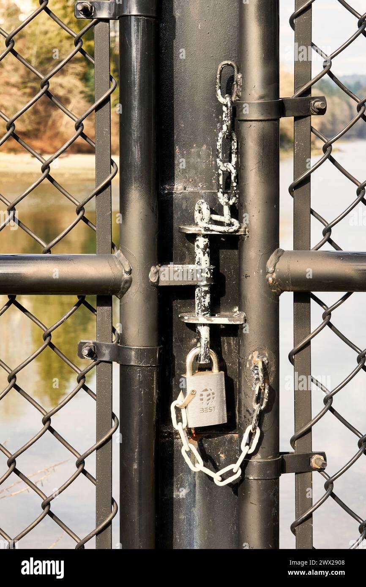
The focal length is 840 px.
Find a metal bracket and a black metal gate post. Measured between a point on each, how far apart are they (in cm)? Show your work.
Metal bracket: pixel (281, 108), depth ≈ 91.1 cm
Black metal gate post: pixel (140, 290), depth ≈ 90.1 cm
Gap in the image plane ≈ 25.0 cm
Depth gap = 91.1 - 90.1 = 1.0 cm
Distance = sqrt(gap in the image plane^2 + depth gap^2) = sqrt(25.0^2 + 1.0^2) = 25.0 cm
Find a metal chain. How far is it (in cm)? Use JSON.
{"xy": [224, 165], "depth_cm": 91.2}
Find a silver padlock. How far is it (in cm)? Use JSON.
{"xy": [204, 393], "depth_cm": 91.3}
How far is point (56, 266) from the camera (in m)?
0.901
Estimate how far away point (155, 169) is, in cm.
90.1
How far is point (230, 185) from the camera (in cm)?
92.7
